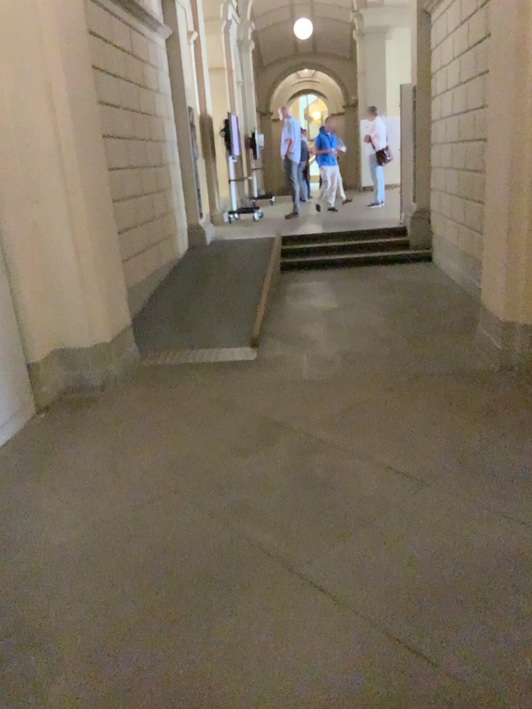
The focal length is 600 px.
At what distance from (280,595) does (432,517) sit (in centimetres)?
76

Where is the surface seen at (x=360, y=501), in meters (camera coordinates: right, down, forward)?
(0.42, 0.68, 2.61)

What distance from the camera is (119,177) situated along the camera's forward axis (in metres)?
4.86

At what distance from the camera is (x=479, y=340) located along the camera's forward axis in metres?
4.41

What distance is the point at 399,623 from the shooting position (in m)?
1.91

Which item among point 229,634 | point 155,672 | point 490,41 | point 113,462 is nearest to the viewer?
point 155,672

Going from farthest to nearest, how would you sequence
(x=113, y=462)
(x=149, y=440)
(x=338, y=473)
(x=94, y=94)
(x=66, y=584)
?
(x=94, y=94), (x=149, y=440), (x=113, y=462), (x=338, y=473), (x=66, y=584)

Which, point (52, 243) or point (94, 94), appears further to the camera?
point (94, 94)

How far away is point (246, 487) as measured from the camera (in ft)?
9.17

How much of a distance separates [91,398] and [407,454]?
2148mm

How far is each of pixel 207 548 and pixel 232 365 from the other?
7.21 ft

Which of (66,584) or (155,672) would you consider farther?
(66,584)

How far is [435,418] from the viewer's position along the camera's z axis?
11.0 ft

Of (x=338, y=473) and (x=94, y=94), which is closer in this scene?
(x=338, y=473)

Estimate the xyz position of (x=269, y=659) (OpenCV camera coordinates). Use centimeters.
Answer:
(1, 95, 182)

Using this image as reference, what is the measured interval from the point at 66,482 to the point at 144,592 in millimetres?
1007

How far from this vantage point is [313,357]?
4.49m

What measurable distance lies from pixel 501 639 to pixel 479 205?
3.60 meters

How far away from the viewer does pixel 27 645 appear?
1952mm

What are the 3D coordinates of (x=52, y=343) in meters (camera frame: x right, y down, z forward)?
(-1.42, -0.02, 3.99)

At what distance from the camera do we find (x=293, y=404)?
12.1 ft

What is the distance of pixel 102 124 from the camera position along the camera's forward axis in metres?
4.27

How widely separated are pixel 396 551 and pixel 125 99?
418cm
